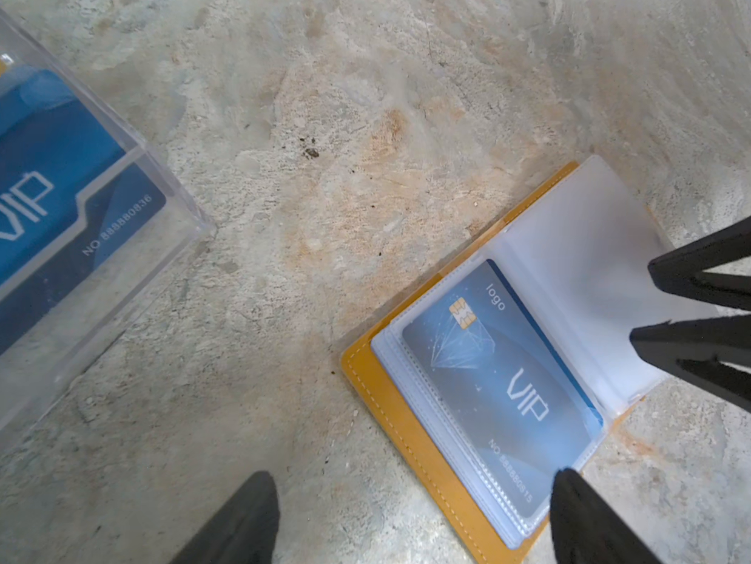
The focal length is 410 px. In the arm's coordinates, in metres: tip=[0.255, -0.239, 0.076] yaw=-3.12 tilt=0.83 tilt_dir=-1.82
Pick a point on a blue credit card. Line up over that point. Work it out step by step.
Blue credit card: at (520, 407)
Spot straight below the gripper: (358, 458)
Error right in the picture: about 0.067 m
Error up in the picture: about 0.017 m
Picture right, in the arm's axes = (cos(yaw), sin(yaw)) = (cos(-3.12), sin(-3.12)) = (-1.000, -0.022)
Picture up, in the arm's axes = (-sin(yaw), cos(yaw)) = (0.022, -1.000)
Move = error right * picture right + error up * picture up = 0.067 * (-1.000, -0.022) + 0.017 * (0.022, -1.000) = (-0.067, -0.018) m
Goal = tip + move = (0.255, -0.239) + (-0.067, -0.018) = (0.188, -0.257) m
Distance to move = sqrt((-0.067)^2 + (-0.018)^2) = 0.069 m
Already lined up (within 0.02 m)? 0.069 >= 0.02, so no
